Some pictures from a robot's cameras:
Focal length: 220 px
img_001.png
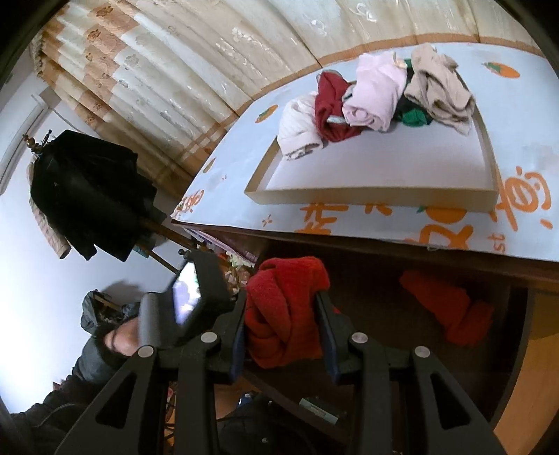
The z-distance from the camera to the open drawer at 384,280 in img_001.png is 304 mm.
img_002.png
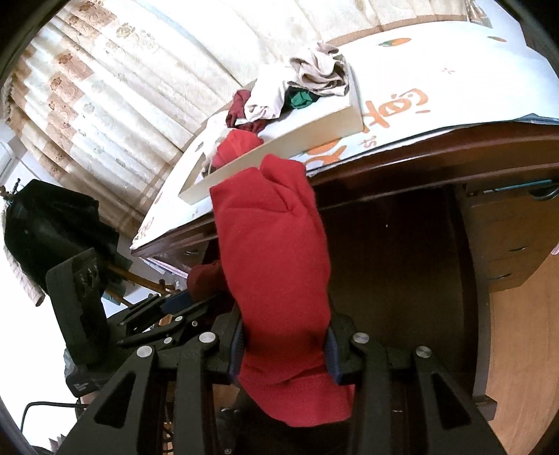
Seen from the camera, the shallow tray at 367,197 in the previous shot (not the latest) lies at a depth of 188 mm.
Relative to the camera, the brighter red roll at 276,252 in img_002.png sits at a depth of 89 mm.
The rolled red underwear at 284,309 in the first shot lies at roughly 99 mm from the camera.
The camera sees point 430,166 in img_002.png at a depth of 134 mm.
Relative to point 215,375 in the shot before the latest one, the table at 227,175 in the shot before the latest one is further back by 395 mm.
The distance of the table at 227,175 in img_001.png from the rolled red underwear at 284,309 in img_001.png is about 418 mm.
